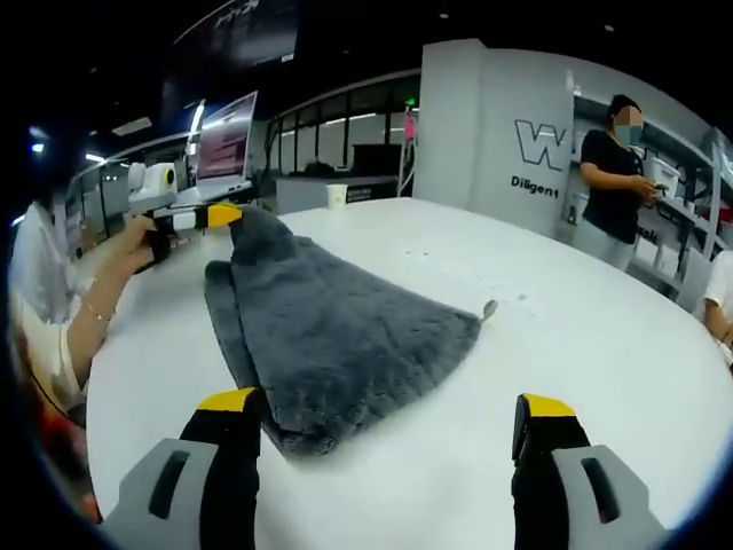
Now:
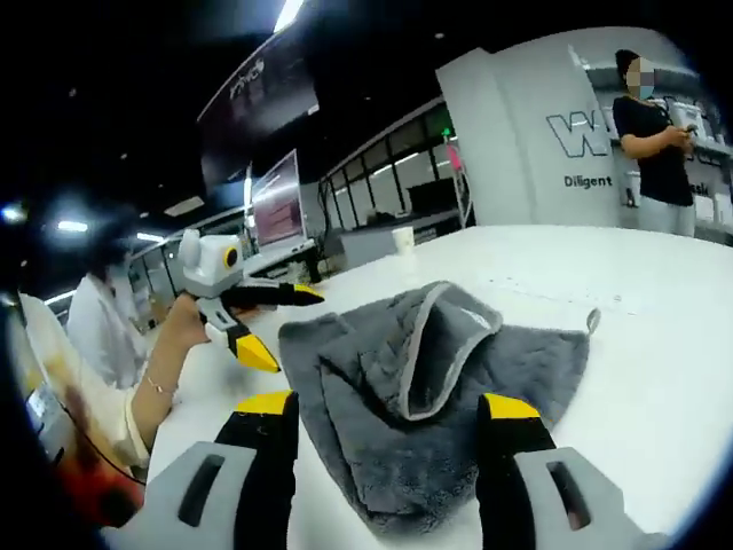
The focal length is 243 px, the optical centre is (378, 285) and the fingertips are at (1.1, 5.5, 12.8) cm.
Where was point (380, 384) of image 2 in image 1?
[295, 323]
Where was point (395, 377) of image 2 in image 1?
[308, 319]
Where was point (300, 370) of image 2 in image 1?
[224, 310]
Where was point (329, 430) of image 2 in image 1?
[246, 361]
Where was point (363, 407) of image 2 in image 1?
[277, 343]
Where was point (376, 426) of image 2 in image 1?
[287, 358]
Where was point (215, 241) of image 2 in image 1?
[160, 170]
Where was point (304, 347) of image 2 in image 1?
[228, 288]
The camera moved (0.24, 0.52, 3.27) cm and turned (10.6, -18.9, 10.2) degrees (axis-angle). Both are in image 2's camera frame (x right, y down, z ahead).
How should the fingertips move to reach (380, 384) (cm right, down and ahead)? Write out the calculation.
Same point in image 1: (295, 323)
Lens distortion: small
With the camera's turn undone = (295, 323) rotated by (-10.6, 18.9, -10.2) degrees = (388, 375)
Disparity in y = 375 - 384 = -9 px, too small to triangulate
Depth ≈ 15.0 cm
Right of the camera ≈ 0.1 cm
Down from the camera ≈ 6.5 cm
From the fingertips = (right, down, depth) - fingertips = (0.1, 6.5, 15.0) - (1.1, 5.5, 12.8) = (-1.0, 1.0, 2.2) cm
Between the fingers? no
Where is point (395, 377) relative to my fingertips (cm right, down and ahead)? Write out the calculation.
Same point in image 1: (308, 319)
Lens distortion: small
With the camera's turn undone = (308, 319) rotated by (-10.6, 18.9, -10.2) degrees = (400, 370)
Disparity in y = 370 - 377 = -7 px, too small to triangulate
Depth ≈ 14.4 cm
Right of the camera ≈ 1.1 cm
Down from the camera ≈ 5.8 cm
From the fingertips = (right, down, depth) - fingertips = (1.1, 5.8, 14.4) - (1.1, 5.5, 12.8) = (0.0, 0.3, 1.6) cm
Between the fingers? no
